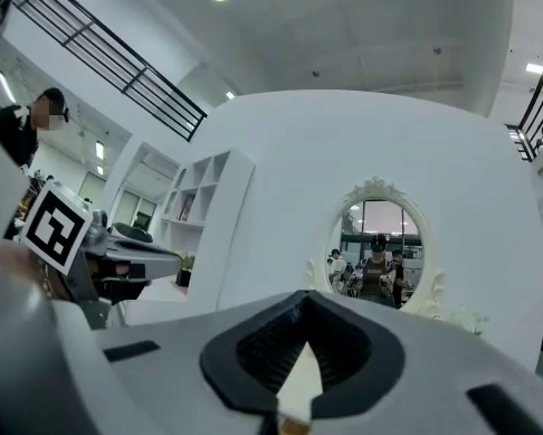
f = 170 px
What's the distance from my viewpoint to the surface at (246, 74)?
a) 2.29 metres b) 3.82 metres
b
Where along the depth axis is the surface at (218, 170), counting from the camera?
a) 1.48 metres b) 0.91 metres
a
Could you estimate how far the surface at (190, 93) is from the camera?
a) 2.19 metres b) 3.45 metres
b
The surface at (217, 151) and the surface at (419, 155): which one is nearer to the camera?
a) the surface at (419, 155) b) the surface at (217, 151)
a
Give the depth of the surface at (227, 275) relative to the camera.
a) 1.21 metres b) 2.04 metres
a
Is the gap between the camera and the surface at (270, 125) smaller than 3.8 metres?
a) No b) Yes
b
